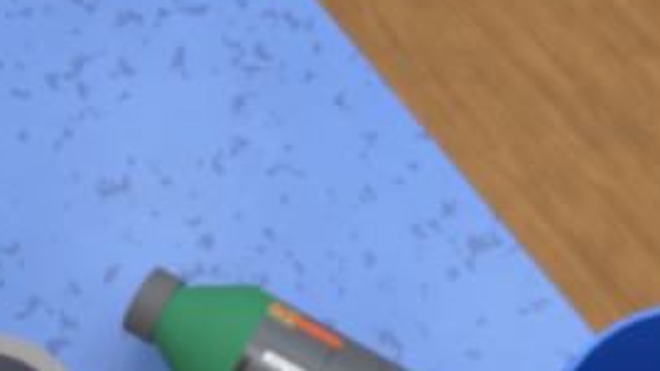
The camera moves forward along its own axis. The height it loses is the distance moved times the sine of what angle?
62°
